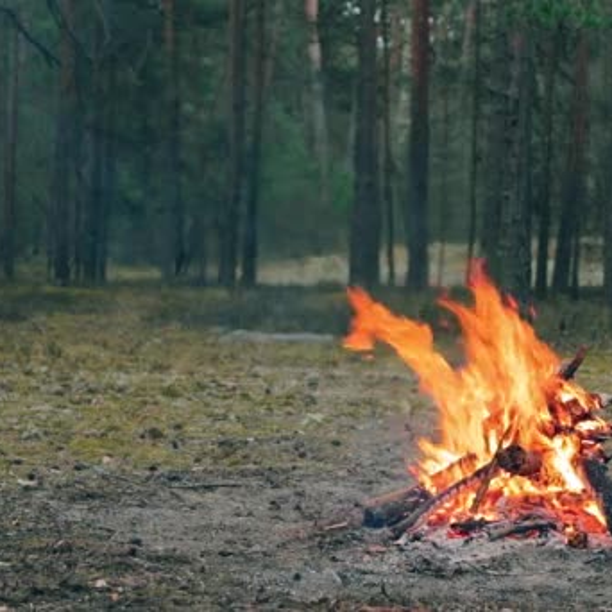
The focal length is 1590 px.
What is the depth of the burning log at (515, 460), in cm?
978.1
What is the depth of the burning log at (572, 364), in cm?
1010.9
